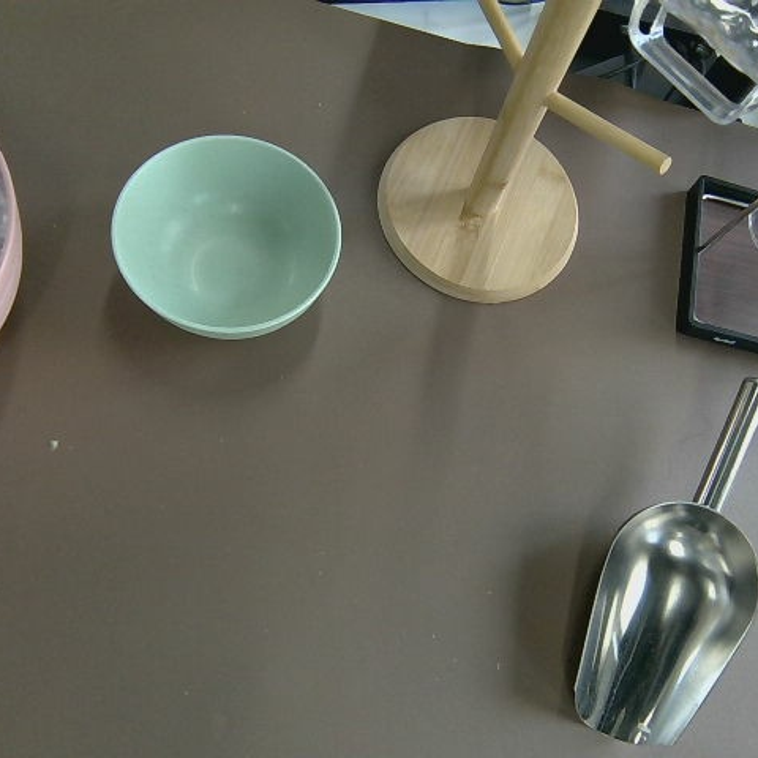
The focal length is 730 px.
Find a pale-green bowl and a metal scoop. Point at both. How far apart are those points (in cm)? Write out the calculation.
Pale-green bowl: pixel (225, 228), depth: about 48.8 cm
Metal scoop: pixel (675, 607), depth: about 45.3 cm
Difference in the image plane: about 37.7 cm
Depth difference = 48.8 - 45.3 = 3.5 cm
Straight-line distance = sqrt(difference in the image plane^2 + depth difference^2) = sqrt(37.7^2 + 3.5^2) = 37.9 cm
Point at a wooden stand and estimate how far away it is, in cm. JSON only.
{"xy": [477, 206], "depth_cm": 51.3}
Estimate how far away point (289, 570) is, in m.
0.44
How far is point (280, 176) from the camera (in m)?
0.47
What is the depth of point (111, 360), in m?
0.46
